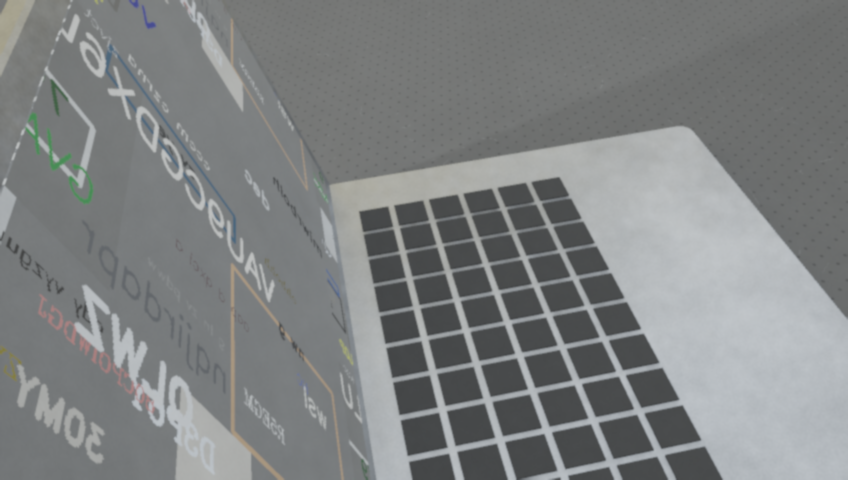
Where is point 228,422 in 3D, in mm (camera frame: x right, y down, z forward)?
(-46, 43, 174)

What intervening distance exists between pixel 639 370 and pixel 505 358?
56mm

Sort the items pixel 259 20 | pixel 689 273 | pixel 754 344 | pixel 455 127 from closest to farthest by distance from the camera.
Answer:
pixel 754 344 < pixel 689 273 < pixel 455 127 < pixel 259 20

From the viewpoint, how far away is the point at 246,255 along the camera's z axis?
23.1 cm

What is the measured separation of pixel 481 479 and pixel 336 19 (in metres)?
0.42

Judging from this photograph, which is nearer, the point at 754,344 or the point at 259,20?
the point at 754,344

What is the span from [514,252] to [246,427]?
206mm

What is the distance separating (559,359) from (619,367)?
0.98 inches

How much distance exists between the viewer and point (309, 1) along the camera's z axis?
61.7cm

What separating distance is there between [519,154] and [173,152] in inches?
9.97

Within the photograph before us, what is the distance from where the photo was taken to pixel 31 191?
132 mm

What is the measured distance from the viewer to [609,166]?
1.348ft

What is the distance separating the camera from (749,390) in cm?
29.9

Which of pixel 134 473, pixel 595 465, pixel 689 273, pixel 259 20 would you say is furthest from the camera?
pixel 259 20

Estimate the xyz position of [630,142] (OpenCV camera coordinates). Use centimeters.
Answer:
(11.9, -5.6, 42.6)

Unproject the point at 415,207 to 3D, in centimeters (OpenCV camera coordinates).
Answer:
(-0.5, -1.7, 39.4)

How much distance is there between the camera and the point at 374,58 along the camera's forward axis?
1.772 feet

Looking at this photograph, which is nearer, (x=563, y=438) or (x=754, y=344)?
(x=563, y=438)

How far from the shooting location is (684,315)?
12.98 inches

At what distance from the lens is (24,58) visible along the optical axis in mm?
148

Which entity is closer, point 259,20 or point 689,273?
point 689,273

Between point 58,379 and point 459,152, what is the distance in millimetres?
348

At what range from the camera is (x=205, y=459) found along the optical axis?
0.514 ft
